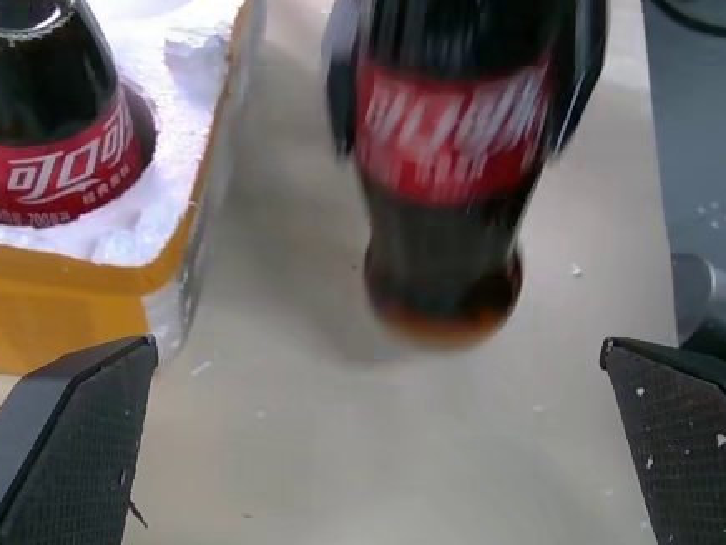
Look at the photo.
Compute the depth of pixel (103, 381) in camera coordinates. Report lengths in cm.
7.8
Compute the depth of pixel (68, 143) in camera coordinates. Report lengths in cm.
16.4
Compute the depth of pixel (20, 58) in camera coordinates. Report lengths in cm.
14.7
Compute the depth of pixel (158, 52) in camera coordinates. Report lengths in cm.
21.0
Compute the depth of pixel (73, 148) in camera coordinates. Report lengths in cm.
16.6
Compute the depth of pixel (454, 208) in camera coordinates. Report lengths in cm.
16.9
